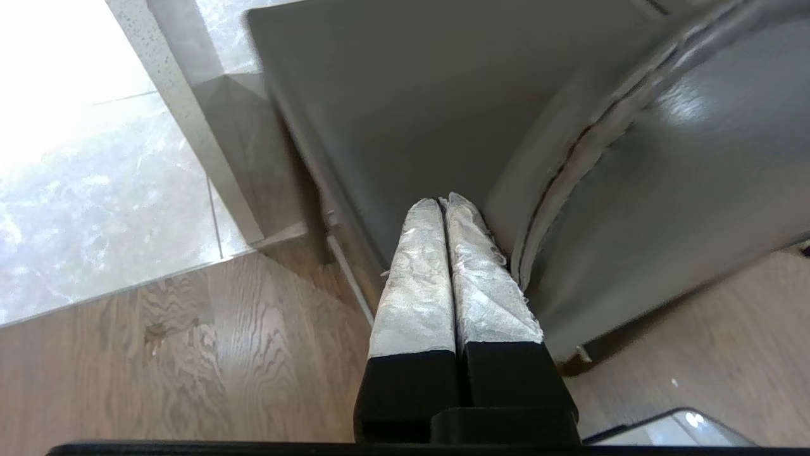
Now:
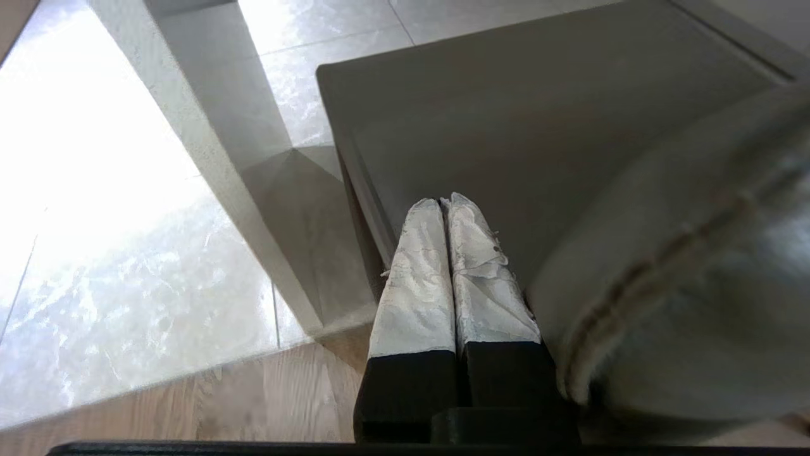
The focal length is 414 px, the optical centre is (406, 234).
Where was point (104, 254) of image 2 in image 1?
[21, 178]
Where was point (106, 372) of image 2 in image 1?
[40, 289]
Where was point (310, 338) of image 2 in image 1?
[252, 248]
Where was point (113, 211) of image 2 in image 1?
[26, 134]
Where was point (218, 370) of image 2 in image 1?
[161, 281]
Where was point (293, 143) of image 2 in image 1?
[225, 70]
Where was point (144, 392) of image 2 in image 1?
[85, 306]
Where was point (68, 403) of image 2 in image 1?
[1, 319]
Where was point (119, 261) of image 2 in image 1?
[41, 185]
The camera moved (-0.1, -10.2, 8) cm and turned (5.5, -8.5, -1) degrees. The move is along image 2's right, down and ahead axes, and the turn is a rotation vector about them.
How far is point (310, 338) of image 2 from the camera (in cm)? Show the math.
Same point in image 1: (252, 248)
Lens distortion: small
Without the rotation = (252, 248) rotated by (-5.5, 8.5, 1) degrees = (317, 285)
Disparity in y = 285 - 338 = -53 px
Pixels from centre = 285 - 234 = 51 px
Depth = (focal length * move down - pixels from centre * move ahead) / disparity = (414 * (-10.2) - 51 * 8) / (-53) = (-4222.8 - 408) / (-53) = -4630.8 / (-53) = 87.4 cm
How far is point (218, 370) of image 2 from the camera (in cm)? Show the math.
Same point in image 1: (161, 281)
Lens distortion: small
Without the rotation = (161, 281) rotated by (-5.5, 8.5, 1) degrees = (234, 313)
Disparity in y = 313 - 370 = -57 px
Pixels from centre = 313 - 234 = 79 px
Depth = (focal length * move down - pixels from centre * move ahead) / disparity = (414 * (-10.2) - 79 * 8) / (-57) = (-4222.8 - 632) / (-57) = -4854.8 / (-57) = 85.2 cm
